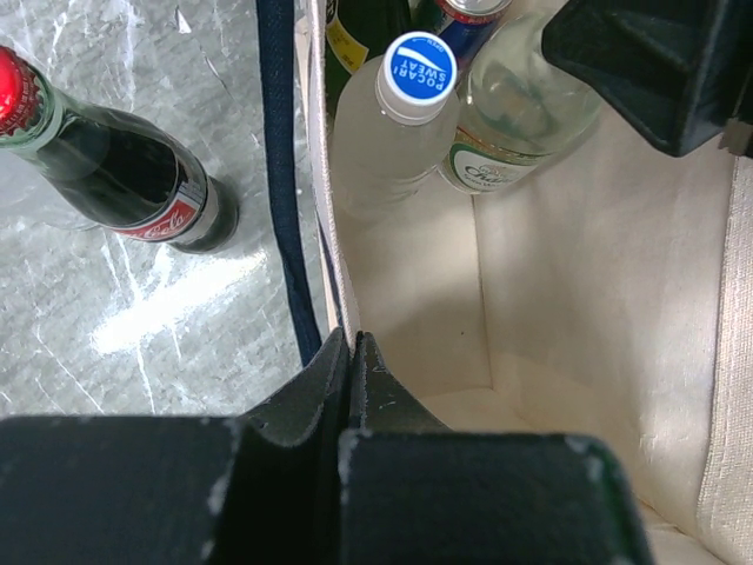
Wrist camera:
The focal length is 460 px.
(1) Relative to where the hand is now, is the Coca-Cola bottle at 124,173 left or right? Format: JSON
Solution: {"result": "left"}
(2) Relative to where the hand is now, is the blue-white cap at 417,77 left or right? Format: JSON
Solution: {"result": "right"}
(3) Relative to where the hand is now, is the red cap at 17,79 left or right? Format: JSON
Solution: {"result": "left"}
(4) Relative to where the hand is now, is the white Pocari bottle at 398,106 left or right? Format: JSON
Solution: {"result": "right"}
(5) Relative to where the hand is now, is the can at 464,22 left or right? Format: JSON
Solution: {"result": "right"}
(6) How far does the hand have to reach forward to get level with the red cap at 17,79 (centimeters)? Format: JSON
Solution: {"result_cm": 4.5}
